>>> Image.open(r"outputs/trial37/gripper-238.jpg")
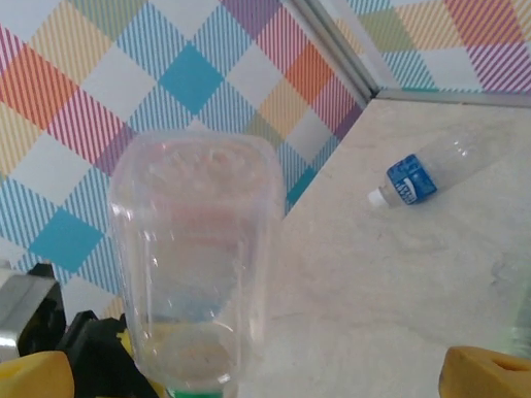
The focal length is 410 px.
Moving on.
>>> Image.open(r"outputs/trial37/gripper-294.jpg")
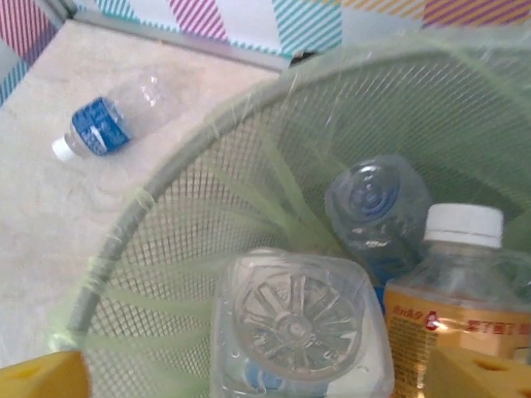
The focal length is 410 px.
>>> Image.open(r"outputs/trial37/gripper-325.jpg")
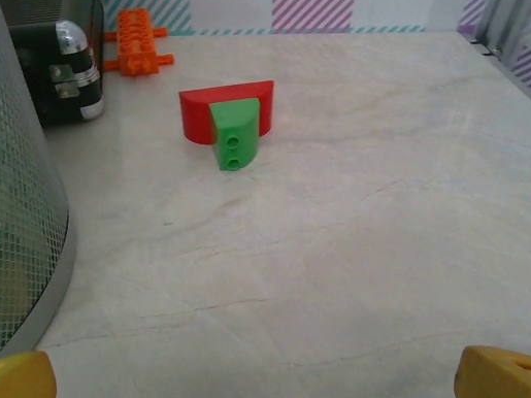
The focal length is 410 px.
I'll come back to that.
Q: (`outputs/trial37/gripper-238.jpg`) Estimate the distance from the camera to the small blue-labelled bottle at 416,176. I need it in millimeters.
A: Somewhere near 571 mm.
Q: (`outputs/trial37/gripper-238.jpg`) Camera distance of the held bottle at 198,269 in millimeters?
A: Estimated at 139 mm.
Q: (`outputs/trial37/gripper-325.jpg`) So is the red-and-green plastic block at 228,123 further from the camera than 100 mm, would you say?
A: yep
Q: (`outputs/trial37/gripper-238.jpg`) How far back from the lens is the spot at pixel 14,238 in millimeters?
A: Somewhere near 622 mm.
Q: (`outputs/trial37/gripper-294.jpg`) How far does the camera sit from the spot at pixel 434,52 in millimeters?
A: Roughly 156 mm.
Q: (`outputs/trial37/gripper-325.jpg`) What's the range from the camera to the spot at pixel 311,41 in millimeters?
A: It's about 408 mm away.
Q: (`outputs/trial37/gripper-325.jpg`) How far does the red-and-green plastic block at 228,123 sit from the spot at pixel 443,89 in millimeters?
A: I get 204 mm.
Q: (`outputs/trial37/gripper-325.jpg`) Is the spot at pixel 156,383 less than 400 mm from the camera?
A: yep
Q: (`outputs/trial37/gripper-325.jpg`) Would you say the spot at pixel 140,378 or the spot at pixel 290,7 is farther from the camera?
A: The spot at pixel 290,7, it's more distant.
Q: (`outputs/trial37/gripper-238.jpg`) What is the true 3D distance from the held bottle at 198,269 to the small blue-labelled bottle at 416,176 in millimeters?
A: Close to 494 mm.
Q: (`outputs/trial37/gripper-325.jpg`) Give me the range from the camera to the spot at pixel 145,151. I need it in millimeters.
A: 268 mm, roughly.
